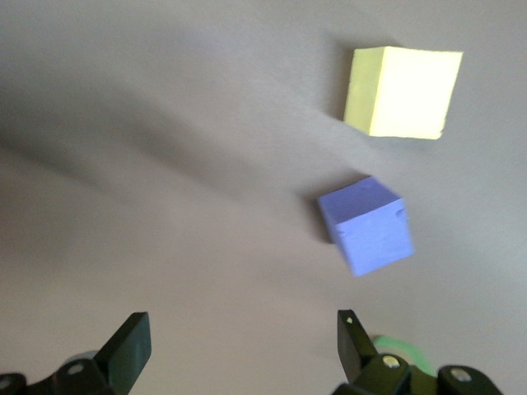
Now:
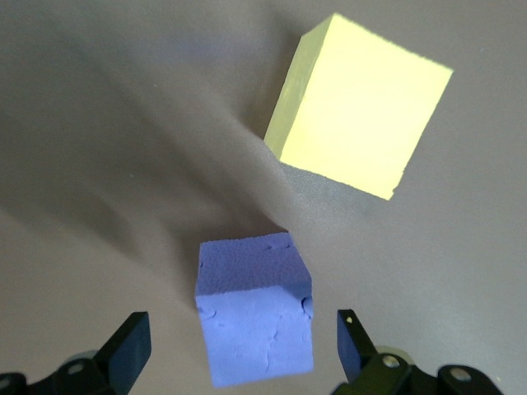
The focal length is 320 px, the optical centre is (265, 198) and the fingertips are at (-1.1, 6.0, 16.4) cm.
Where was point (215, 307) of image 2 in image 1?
[347, 228]
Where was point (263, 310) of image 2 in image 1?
[374, 224]
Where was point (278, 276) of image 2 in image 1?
[378, 202]
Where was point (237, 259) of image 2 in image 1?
[347, 200]
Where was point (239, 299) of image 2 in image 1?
[360, 220]
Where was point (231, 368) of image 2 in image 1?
[363, 263]
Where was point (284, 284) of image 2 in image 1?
[383, 206]
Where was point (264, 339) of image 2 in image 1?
[379, 241]
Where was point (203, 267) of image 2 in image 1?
[328, 209]
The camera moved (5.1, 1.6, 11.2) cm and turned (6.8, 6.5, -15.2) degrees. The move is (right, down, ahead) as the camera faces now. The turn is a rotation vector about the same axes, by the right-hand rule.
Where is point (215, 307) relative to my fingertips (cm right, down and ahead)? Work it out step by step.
Match in image 1: (347, 228)
Lens distortion: small
Without the rotation = (347, 228) rotated by (-6.8, -6.5, 15.2) degrees = (295, 281)
Disparity in x = 295 - 215 = 80 px
Pixels from centre = 295 - 265 = 30 px
Depth = (focal length * move right - pixels from centre * move ahead) / disparity = (320 * 5.1 - 30 * 11.2) / 80 = (1632 - 336) / 80 = 1296 / 80 = 16.2 cm
Right of the camera = (x - centre x) * depth / focal length = (215 - 265) * 16.2 / 320 = -2.5 cm
Down from the camera = (y - centre y) * depth / focal length = (307 - 198) * 16.2 / 320 = 5.5 cm
From the fingertips = (right, down, depth) - fingertips = (-2.5, 5.5, 16.2) - (-1.1, 6.0, 16.4) = (-1.4, -0.5, -0.2) cm
If I closed now, would that point be between the fingertips? yes
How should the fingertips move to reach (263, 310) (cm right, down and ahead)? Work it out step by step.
Match in image 1: (374, 224)
Lens distortion: small
Without the rotation = (374, 224) rotated by (-6.8, -6.5, 15.2) degrees = (322, 284)
Disparity in x = 322 - 263 = 59 px
Pixels from centre = 322 - 265 = 57 px
Depth = (focal length * move right - pixels from centre * move ahead) / disparity = (320 * 5.1 - 57 * 11.2) / 59 = (1632 - 638.4) / 59 = 993.6 / 59 = 16.8 cm
Right of the camera = (x - centre x) * depth / focal length = (263 - 265) * 16.8 / 320 = -0.1 cm
Down from the camera = (y - centre y) * depth / focal length = (310 - 198) * 16.8 / 320 = 5.9 cm
From the fingertips = (right, down, depth) - fingertips = (-0.1, 5.9, 16.8) - (-1.1, 6.0, 16.4) = (1.0, -0.1, 0.4) cm
If I closed now, would that point be between the fingertips? yes
